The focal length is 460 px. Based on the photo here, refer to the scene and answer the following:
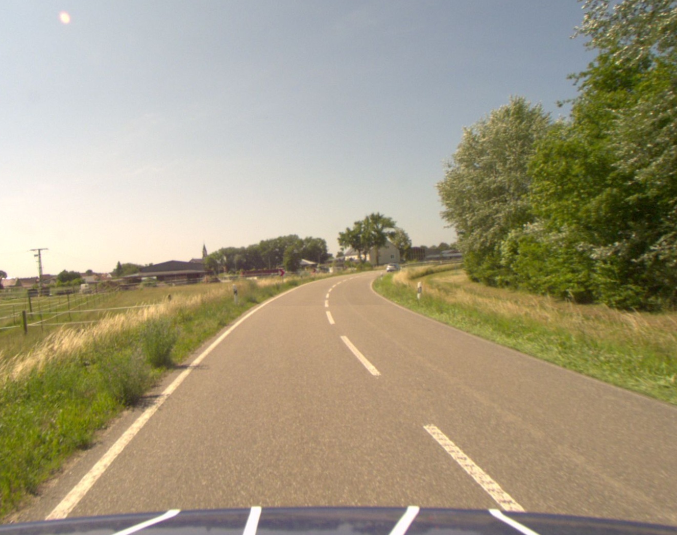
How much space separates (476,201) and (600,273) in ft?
48.6

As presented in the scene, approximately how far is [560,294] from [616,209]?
7604 mm

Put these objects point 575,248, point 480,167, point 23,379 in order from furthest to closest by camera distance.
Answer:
point 480,167 > point 575,248 > point 23,379

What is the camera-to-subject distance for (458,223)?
4008 centimetres

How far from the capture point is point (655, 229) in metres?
22.6

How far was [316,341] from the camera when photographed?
10.6m

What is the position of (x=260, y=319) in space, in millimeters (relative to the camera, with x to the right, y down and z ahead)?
(-2683, 1711, 14944)

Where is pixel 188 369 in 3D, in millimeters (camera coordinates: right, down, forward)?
(-2588, 1736, 7513)

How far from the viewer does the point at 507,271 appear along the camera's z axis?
1389 inches

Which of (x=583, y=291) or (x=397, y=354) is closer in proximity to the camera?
(x=397, y=354)

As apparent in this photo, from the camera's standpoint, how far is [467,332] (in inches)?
478

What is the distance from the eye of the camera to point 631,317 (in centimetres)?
1987

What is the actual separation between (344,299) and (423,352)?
1457cm

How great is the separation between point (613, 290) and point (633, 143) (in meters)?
6.45

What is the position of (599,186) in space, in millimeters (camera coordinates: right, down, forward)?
(10029, -3206, 20760)

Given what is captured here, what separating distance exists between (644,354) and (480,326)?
11.9ft

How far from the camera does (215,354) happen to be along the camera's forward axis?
8854 millimetres

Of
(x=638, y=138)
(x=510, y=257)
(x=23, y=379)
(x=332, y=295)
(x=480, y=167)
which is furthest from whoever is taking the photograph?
(x=480, y=167)

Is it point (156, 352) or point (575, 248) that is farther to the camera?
point (575, 248)

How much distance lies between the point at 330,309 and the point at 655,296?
12557 mm

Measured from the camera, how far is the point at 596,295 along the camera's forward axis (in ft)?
74.1

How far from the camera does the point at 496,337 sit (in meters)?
11.0

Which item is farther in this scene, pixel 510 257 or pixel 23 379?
pixel 510 257
